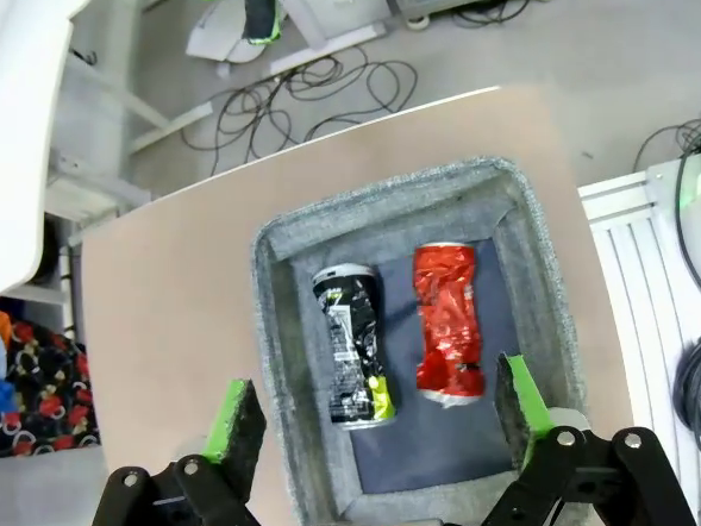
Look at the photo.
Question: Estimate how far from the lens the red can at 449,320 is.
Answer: 32.4 cm

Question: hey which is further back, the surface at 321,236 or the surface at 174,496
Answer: the surface at 321,236

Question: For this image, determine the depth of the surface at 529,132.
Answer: 37.3 cm

